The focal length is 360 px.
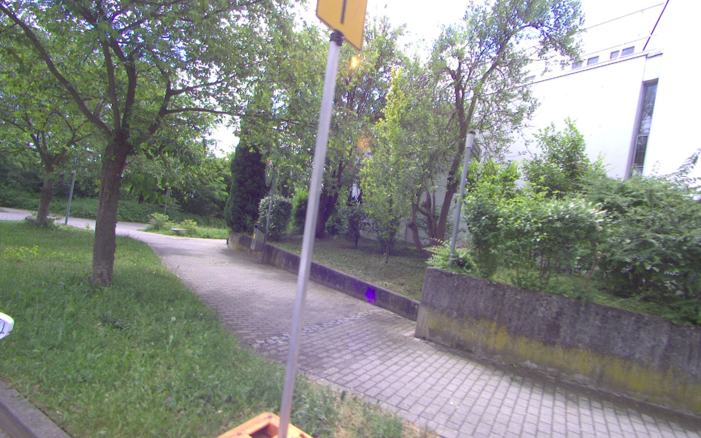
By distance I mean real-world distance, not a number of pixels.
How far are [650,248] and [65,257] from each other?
10.2 metres

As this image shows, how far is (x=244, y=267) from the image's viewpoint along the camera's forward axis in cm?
1021

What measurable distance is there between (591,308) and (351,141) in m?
4.55

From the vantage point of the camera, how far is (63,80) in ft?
16.7

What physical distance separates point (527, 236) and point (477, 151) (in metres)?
1.71

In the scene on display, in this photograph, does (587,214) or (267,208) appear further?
(267,208)

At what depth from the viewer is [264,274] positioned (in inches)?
371

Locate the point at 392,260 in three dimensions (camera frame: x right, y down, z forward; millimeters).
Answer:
(1162, 876, 10301)

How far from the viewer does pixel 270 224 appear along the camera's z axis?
43.1 ft

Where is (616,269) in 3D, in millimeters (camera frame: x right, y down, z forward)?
(4162, 621, 5675)

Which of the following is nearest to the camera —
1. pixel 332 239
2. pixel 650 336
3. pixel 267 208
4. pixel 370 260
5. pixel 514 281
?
pixel 650 336

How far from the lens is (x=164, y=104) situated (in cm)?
566

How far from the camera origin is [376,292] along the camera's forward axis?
23.6 feet

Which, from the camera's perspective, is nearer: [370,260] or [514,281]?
[514,281]

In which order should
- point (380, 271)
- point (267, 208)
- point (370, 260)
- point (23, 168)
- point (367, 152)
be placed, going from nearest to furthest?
point (367, 152) → point (380, 271) → point (370, 260) → point (267, 208) → point (23, 168)

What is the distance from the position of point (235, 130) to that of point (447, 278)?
15.6ft

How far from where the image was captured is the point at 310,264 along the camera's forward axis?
31.4 feet

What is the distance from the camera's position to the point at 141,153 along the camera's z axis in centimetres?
480

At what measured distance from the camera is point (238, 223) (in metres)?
15.1

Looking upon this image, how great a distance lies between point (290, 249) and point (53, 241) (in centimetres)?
665

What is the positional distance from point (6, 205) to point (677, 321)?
29601 mm

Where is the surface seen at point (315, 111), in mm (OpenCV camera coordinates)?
(-167, -515, 1643)

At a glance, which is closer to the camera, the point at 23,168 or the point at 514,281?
the point at 514,281
